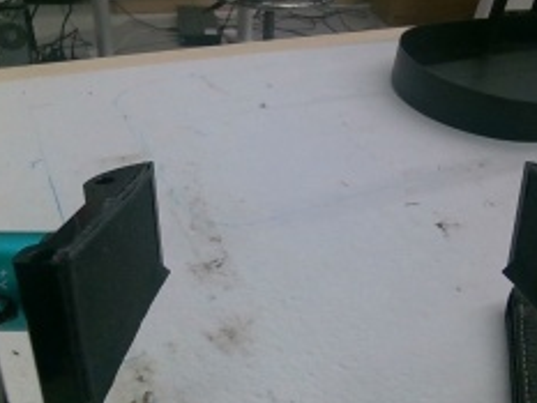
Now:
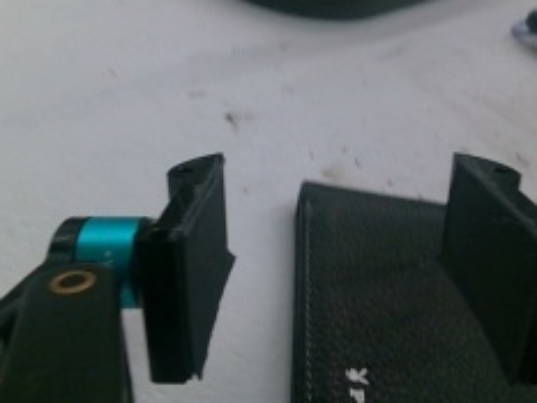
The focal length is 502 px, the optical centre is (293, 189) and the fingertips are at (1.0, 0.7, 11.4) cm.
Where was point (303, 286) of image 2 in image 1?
[520, 377]
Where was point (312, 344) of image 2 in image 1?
out of view
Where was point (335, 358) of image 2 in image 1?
out of view
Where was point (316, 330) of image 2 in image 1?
out of view
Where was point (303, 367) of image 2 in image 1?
out of view
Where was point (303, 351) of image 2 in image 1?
out of view
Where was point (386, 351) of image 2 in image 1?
out of view
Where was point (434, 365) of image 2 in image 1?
out of view
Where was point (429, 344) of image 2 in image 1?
out of view
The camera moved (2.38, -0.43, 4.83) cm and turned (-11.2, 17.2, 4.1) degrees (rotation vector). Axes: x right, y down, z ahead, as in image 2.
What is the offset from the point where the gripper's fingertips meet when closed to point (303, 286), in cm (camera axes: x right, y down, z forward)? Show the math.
In image 1: (520, 377)
Lens distortion: small
Corrected for the turn = (520, 377) rotated by (11.2, -17.2, -4.1) degrees = (357, 251)
Disparity in x = 357 - 303 = 54 px
Pixels from centre = 357 - 293 = 64 px
Depth = (focal length * move right - pixels from centre * move ahead) / disparity = (502 * 2.38 - 64 * 4.83) / 54 = (1194.76 - 309.12) / 54 = 885.64 / 54 = 16.4 cm
Right of the camera = (x - centre x) * depth / focal length = (303 - 293) * 16.4 / 502 = 0.3 cm
Down from the camera = (y - centre y) * depth / focal length = (286 - 189) * 16.4 / 502 = 3.2 cm
Offset = (right, down, depth) - fingertips = (0.3, 3.2, 16.4) - (1.0, 0.7, 11.4) = (-0.7, 2.5, 5.0) cm
Is that point where the fingertips would close? no
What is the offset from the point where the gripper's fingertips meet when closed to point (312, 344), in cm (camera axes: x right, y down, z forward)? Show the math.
In image 1: out of view, so can't triangulate
Depth by eye ~ 14.2 cm
Right of the camera = (x - centre x) * depth / focal length = (312 - 293) * 14.2 / 502 = 0.5 cm
Down from the camera = (y - centre y) * depth / focal length = (344 - 189) * 14.2 / 502 = 4.4 cm
Offset = (right, down, depth) - fingertips = (0.5, 4.4, 14.2) - (1.0, 0.7, 11.4) = (-0.5, 3.7, 2.8) cm
Is that point where the fingertips would close? no
